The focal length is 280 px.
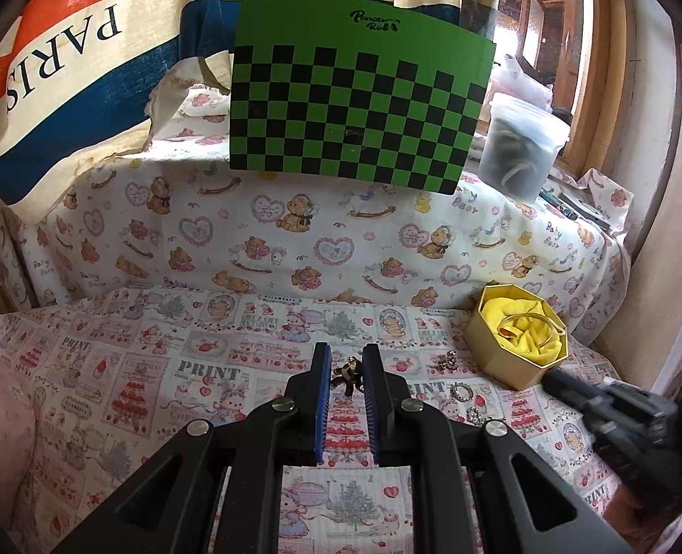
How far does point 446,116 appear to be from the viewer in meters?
0.158

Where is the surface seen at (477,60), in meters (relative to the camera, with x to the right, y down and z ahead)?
(0.092, -0.147, 0.127)

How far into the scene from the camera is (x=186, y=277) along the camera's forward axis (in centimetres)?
26.0

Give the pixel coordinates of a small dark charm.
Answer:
[347,376]

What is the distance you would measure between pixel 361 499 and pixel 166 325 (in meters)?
0.221

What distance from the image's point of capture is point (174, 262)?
0.247 m

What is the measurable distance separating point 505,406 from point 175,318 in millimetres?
326

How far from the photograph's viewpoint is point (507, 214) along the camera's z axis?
23.4 centimetres

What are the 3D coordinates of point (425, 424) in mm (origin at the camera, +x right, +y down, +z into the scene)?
(24, 41, 67)

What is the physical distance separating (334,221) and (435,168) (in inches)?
3.76

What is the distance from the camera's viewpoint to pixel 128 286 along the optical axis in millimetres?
255

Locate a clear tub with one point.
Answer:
[521,145]

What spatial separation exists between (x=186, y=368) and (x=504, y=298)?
33.5 cm

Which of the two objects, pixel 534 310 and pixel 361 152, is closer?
pixel 361 152

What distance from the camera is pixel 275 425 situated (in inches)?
2.67

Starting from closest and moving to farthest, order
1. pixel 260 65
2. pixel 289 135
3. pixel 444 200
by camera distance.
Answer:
pixel 260 65 < pixel 289 135 < pixel 444 200

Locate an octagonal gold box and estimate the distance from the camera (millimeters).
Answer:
(517, 339), 262 millimeters

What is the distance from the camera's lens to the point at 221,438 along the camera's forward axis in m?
0.065

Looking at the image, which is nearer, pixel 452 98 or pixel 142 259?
pixel 452 98

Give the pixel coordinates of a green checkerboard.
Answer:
(358,108)

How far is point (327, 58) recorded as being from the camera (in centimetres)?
13.2
